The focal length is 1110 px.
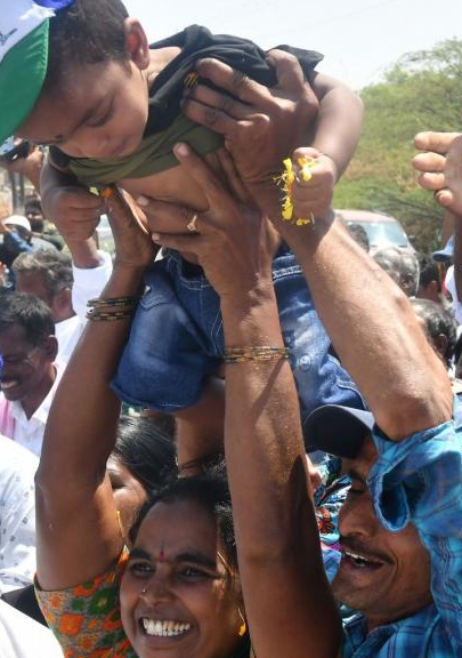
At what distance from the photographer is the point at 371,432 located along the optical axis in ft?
6.13

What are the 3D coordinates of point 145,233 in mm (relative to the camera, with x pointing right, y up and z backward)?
(-184, 204, -2397)

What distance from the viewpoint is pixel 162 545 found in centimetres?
228

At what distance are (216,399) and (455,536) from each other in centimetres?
90

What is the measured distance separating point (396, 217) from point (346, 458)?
31163mm

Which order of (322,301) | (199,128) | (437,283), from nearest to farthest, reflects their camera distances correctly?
(322,301), (199,128), (437,283)

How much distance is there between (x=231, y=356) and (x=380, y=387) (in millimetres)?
340

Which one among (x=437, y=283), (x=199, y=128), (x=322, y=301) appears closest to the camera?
(x=322, y=301)

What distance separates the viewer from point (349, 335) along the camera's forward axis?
5.63 ft

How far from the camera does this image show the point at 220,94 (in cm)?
203

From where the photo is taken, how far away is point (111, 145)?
209 centimetres

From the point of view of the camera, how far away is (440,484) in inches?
64.4

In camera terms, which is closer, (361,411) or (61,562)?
(361,411)

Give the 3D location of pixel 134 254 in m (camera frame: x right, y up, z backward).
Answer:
(-0.21, 0.16, -2.41)

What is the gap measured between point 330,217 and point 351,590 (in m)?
0.64

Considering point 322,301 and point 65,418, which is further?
point 65,418

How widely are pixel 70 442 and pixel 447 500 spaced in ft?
3.13

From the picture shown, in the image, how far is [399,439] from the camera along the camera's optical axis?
168 centimetres

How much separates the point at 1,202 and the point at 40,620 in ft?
204

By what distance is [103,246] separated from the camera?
1126 cm

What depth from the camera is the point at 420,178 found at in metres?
2.02

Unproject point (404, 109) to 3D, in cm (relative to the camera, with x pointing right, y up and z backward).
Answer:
(540, 682, -3478)

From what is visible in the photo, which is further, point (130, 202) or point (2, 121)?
point (130, 202)
